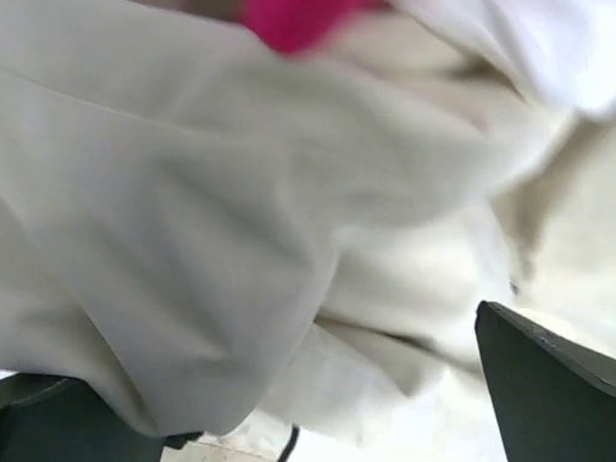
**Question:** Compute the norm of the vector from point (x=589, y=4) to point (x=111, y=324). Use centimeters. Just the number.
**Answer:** 16.6

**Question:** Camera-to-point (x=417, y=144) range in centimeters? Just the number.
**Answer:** 14.4

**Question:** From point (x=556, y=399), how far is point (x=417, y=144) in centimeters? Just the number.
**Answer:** 8.1

